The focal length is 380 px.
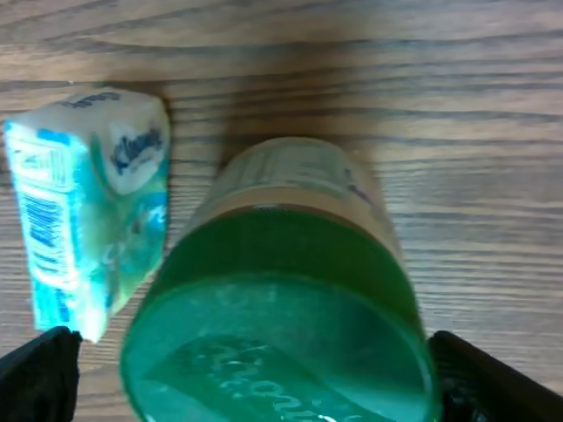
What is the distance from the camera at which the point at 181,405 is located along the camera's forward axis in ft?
0.266

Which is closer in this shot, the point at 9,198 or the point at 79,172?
the point at 79,172

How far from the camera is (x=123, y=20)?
125 millimetres

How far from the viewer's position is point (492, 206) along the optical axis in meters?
0.145

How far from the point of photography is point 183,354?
74 mm

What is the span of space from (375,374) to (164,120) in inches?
4.12

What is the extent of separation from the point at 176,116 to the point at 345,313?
0.336 feet

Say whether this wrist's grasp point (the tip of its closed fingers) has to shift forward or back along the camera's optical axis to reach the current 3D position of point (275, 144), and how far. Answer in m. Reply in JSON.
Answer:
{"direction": "forward", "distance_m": 0.035}

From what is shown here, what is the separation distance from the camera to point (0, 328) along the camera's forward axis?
0.657 feet

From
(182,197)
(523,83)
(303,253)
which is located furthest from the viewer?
(182,197)

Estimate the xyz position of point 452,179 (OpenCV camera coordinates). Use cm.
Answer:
(6.2, -1.1, 14.2)

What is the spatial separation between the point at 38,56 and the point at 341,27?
109mm

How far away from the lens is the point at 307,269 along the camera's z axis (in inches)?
2.66

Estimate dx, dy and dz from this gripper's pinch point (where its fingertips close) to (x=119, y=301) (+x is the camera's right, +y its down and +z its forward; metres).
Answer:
(-0.053, -0.002, 0.038)

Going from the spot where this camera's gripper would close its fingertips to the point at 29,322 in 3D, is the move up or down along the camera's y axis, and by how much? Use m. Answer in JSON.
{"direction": "down", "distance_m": 0.026}

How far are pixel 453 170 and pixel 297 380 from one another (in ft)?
0.328

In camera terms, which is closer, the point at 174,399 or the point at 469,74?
the point at 174,399

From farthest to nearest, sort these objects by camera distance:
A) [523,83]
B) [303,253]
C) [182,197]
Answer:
[182,197] > [523,83] > [303,253]

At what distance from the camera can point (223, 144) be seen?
0.142 metres

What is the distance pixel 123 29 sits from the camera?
127 mm

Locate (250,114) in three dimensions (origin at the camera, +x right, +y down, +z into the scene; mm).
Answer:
(-11, -35, 137)

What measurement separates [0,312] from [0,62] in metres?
0.133

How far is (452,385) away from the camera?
0.277 ft

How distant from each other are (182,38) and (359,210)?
0.086 meters

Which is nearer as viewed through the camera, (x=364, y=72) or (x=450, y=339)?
(x=450, y=339)

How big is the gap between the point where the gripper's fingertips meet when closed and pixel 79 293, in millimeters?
60

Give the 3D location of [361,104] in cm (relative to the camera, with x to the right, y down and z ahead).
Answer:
(2.8, -3.7, 13.2)
